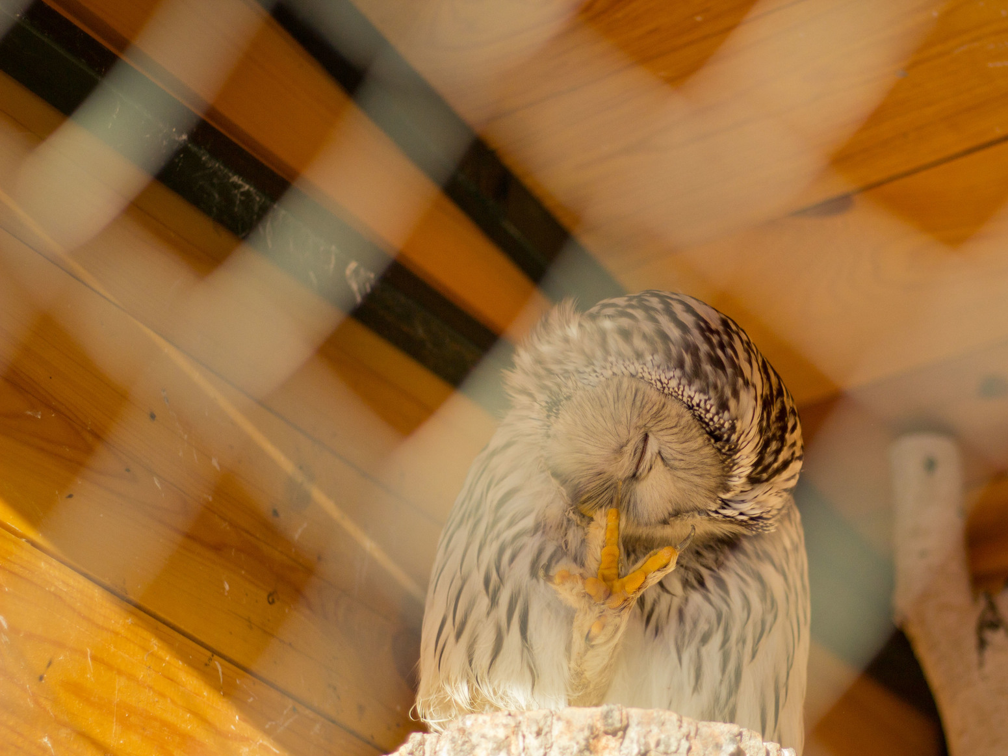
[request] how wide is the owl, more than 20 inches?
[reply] No.
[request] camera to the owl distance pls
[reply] 42.8 inches.
